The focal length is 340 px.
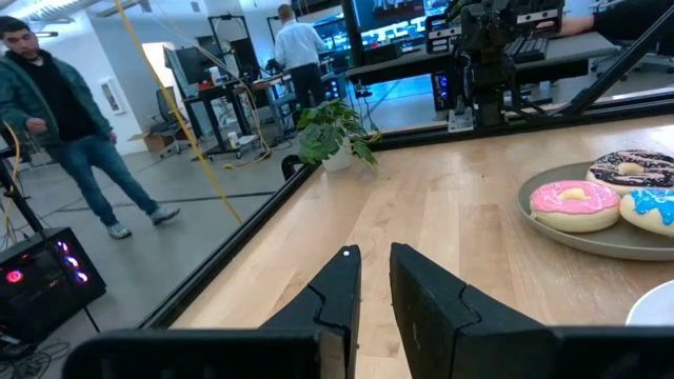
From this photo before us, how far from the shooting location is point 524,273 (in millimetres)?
323

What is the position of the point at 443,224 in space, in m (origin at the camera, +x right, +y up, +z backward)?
(0.132, -0.041, -0.433)

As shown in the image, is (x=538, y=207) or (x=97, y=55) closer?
(x=538, y=207)

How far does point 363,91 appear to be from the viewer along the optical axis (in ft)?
4.852

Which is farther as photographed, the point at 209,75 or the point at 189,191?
the point at 209,75

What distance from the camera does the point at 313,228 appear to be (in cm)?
50.4

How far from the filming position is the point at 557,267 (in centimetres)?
31.9

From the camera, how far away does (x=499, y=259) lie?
1.148ft

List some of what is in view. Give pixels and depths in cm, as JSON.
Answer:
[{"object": "table", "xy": [284, 253], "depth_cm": 45.9}]

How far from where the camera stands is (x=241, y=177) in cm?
333.4

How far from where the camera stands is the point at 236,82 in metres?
3.802

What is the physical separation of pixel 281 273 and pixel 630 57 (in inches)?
26.66

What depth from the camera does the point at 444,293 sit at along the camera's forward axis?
0.232 ft

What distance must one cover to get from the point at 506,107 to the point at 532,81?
1.568ft

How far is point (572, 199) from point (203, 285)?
43.9 centimetres

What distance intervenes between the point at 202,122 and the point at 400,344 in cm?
455.1

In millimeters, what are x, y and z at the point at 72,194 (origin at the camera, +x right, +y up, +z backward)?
(-3074, -18, -3872)

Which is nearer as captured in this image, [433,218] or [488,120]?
[433,218]
